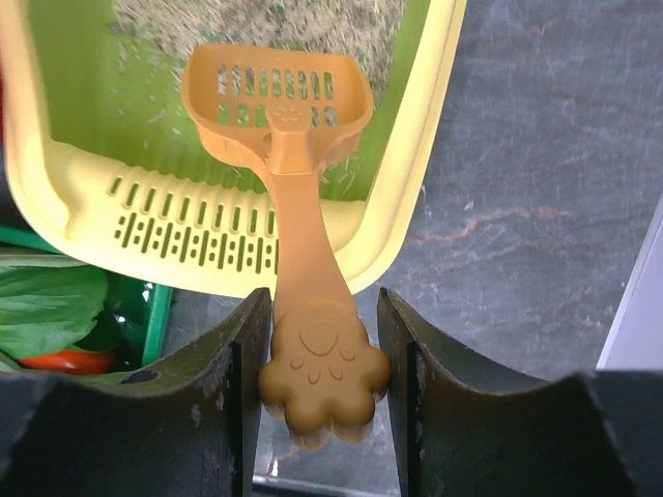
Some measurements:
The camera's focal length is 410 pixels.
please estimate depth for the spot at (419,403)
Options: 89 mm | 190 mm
89 mm
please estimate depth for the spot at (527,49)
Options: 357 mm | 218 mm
357 mm
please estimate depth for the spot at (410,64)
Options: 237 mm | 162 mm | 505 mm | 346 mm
237 mm
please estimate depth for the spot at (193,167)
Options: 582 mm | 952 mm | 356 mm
356 mm
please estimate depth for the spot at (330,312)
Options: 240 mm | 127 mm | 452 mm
127 mm
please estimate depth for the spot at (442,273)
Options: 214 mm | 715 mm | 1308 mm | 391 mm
391 mm
